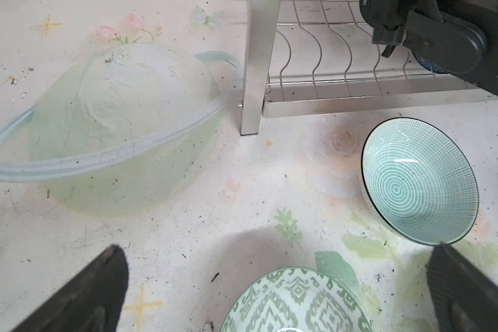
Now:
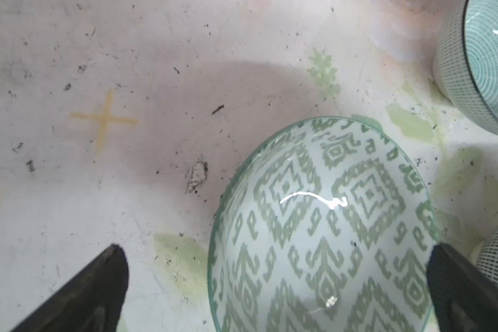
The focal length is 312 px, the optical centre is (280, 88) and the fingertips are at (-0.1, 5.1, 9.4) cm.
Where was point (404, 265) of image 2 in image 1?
out of view
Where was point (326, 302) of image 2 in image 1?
out of view
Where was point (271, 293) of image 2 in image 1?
out of view
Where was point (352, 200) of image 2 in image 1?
[322, 326]
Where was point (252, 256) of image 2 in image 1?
out of view
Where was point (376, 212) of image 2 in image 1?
out of view
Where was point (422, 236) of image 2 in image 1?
out of view
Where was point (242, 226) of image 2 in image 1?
out of view
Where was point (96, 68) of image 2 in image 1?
[133, 270]
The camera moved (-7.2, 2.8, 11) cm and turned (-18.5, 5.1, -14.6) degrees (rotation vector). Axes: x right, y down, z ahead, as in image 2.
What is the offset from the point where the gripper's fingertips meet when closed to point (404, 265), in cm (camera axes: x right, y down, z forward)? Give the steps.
Match in image 1: out of view, so can't triangulate
Estimated depth ~ 17.3 cm
Right of the camera ~ 6.9 cm
Down from the camera ~ 9.2 cm
From the fingertips = (right, down, depth) - fingertips = (6.9, 9.2, 17.3) - (-0.1, 5.1, 9.4) = (7.0, 4.1, 7.9) cm
Would closing now pinch that exact spot? no
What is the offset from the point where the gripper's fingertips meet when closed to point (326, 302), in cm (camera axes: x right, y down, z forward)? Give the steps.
Match in image 1: out of view, so can't triangulate
Estimated depth ~ 18.1 cm
Right of the camera ~ 2.7 cm
Down from the camera ~ 11.7 cm
From the fingertips = (right, down, depth) - fingertips = (2.7, 11.7, 18.1) - (-0.1, 5.1, 9.4) = (2.8, 6.6, 8.7) cm
Would closing now pinch that exact spot? no
